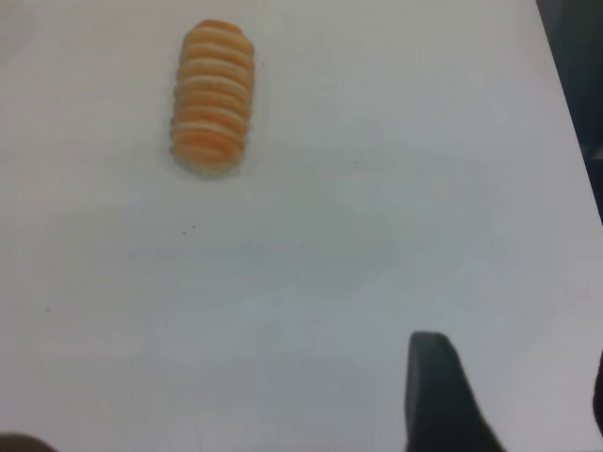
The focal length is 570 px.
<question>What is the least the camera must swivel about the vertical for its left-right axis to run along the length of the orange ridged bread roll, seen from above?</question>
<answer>about 89 deg</answer>
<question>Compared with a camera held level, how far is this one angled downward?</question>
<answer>about 63 deg</answer>
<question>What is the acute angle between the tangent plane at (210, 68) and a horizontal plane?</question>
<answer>about 6 deg</answer>
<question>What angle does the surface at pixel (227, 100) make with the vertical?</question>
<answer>about 69 deg</answer>
